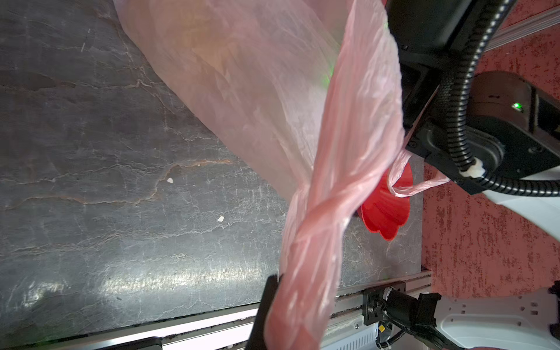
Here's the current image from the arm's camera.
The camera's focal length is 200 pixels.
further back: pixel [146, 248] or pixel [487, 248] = Pixel [487, 248]
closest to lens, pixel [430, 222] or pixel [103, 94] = Pixel [103, 94]
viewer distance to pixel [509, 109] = 13.5 centimeters
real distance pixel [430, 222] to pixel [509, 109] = 73.7 centimeters
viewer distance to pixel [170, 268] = 23.7 centimeters
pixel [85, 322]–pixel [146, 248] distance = 7.7 centimeters
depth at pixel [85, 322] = 19.3 centimeters
